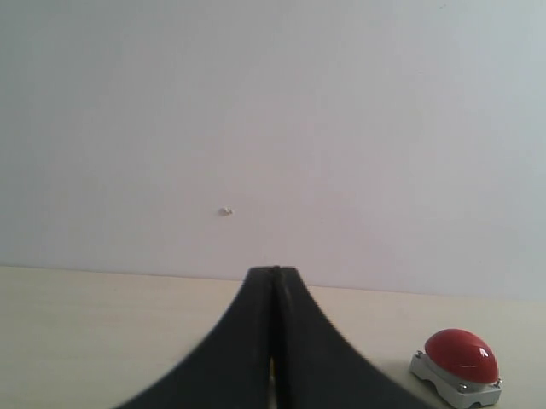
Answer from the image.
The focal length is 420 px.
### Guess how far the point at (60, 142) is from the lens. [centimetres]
63.4 cm.

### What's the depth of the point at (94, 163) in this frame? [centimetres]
65.1 cm.

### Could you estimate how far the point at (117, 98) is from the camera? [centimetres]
63.4 cm.

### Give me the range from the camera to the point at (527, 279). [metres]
0.895 m.

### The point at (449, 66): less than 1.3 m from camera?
Yes.

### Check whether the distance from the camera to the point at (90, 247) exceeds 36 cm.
Yes.

